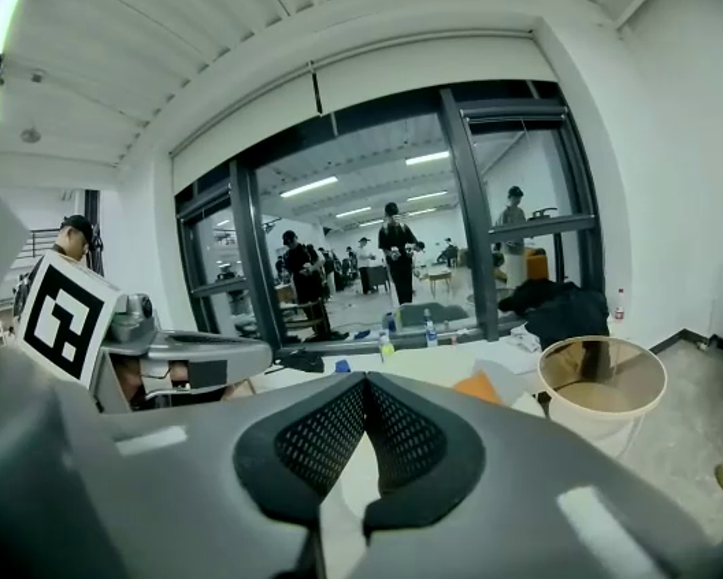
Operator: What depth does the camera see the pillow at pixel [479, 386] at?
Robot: Roughly 29.8 in.
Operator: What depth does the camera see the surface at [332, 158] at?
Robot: Roughly 124.3 in.
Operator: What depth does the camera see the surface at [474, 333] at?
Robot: Roughly 49.2 in.
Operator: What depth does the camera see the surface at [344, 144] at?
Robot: Roughly 110.3 in.
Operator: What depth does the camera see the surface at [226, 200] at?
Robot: Roughly 58.7 in.
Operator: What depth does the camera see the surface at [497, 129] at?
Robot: Roughly 38.6 in.
